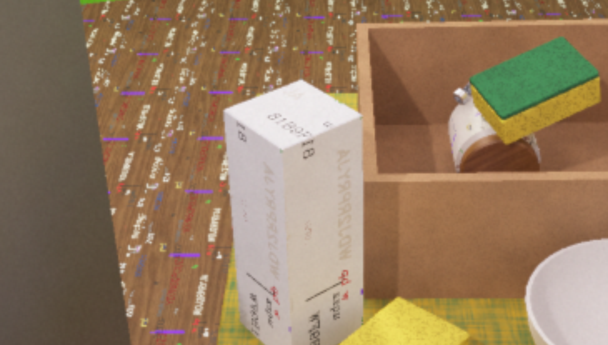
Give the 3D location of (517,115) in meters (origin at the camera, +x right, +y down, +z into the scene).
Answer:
(0.191, -0.051, 0.941)

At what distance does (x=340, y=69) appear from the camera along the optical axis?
291.5 centimetres

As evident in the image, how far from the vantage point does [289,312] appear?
807 mm

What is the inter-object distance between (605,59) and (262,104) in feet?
1.555

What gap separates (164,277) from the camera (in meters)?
2.161

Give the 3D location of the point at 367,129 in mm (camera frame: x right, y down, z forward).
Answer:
(55, -38, 911)

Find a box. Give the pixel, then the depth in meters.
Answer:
(297, 219), 0.766 meters

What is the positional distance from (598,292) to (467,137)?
0.204 m

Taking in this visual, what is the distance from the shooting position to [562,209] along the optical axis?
2.794 feet

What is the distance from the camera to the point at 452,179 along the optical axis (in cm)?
84.2

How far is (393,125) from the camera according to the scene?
114.5 centimetres

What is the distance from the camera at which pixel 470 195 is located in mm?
847

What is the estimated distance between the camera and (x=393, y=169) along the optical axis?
1072 millimetres

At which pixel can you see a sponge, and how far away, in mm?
[535, 89], 948 mm
